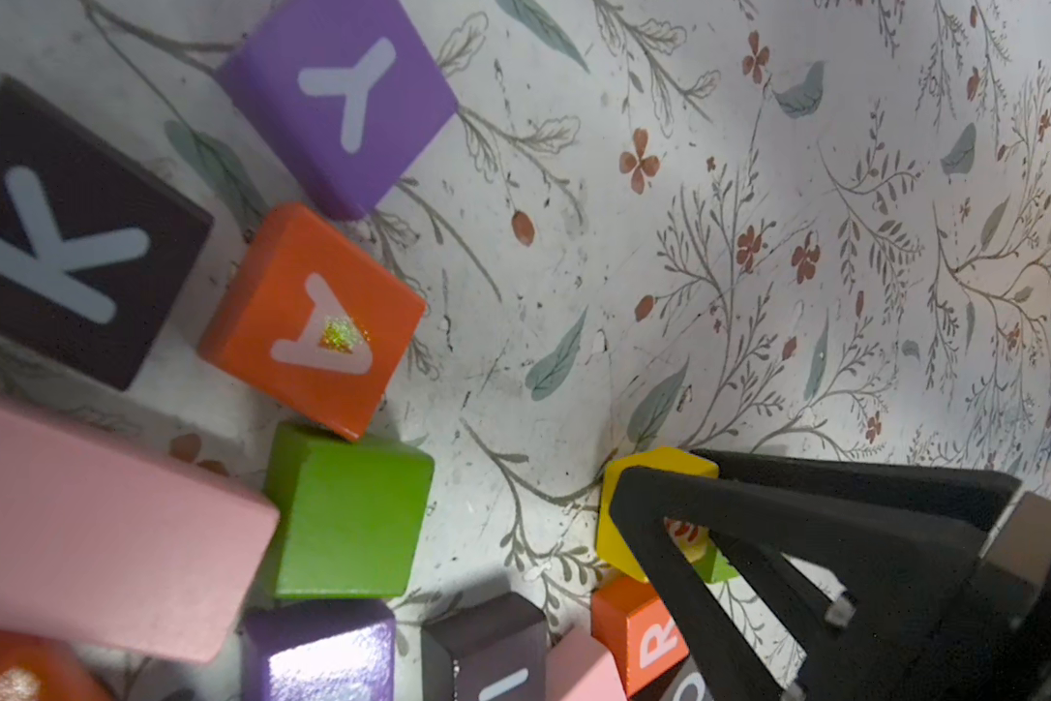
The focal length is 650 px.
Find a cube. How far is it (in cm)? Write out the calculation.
Position in the image: (317, 318)
Endpoints: (274, 397), (358, 246)
Size in pixels = sqrt((358 - 274)**2 + (397 - 246)**2) = 173 px
Physical size ~ 2.9 cm
Distance = focal length * physical size / size in pixels = 650 * 2.9 / 173 = 10.9 cm
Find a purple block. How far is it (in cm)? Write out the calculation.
Position in the image: (337, 83)
Endpoints: (271, 147), (416, 30)
Size in pixels = sqrt((416 - 271)**2 + (147 - 30)**2) = 186 px
Physical size ~ 3.1 cm
Distance = focal length * physical size / size in pixels = 650 * 3.1 / 186 = 10.8 cm
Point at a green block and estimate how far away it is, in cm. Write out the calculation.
Position in the image: (349, 491)
Endpoints: (329, 597), (354, 443)
Size in pixels = sqrt((354 - 329)**2 + (597 - 443)**2) = 156 px
Physical size ~ 2.9 cm
Distance = focal length * physical size / size in pixels = 650 * 2.9 / 156 = 12.1 cm
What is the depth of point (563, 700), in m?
0.179
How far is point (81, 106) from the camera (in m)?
0.100
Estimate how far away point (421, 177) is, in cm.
13.5
